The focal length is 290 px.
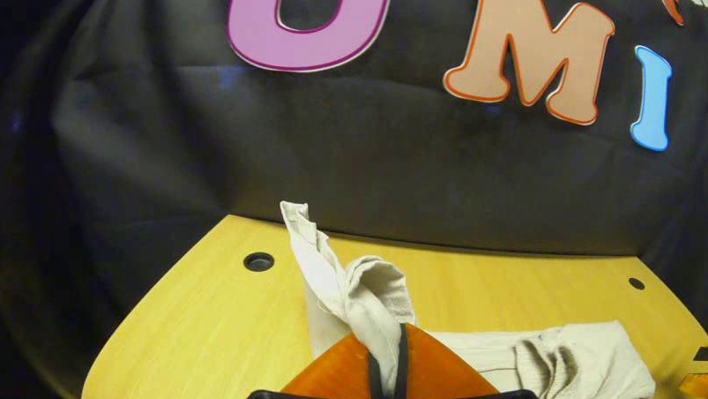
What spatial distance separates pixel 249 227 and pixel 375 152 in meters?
0.326

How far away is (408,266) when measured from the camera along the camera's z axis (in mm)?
494

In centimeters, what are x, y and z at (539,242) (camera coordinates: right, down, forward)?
(40.2, 10.7, 51.6)

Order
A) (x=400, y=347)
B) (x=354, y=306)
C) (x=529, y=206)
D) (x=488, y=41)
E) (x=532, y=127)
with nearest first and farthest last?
(x=400, y=347) → (x=354, y=306) → (x=488, y=41) → (x=532, y=127) → (x=529, y=206)

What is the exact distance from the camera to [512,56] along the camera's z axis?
0.348 metres

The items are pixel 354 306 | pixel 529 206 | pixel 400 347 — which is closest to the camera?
pixel 400 347

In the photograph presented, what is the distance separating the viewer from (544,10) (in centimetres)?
28.8

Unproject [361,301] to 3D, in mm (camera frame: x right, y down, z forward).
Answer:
(3, 60, 138)

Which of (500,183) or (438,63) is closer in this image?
(438,63)

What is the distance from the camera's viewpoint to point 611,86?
0.328 meters

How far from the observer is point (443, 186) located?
481mm

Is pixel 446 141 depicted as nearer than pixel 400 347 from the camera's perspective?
No

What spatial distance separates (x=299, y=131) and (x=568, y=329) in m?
0.580

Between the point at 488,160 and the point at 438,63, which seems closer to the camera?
the point at 438,63

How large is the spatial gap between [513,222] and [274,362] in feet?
1.655

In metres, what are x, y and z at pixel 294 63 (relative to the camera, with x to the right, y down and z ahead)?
(-0.099, -0.237, 0.387)

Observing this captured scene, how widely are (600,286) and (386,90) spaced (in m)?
0.633

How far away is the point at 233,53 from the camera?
1.262 feet

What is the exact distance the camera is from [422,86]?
1.288 feet

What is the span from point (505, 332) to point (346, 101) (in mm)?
467

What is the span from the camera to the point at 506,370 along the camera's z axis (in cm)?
26.2

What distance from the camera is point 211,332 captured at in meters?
0.309

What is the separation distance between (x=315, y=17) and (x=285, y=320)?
19.63 inches
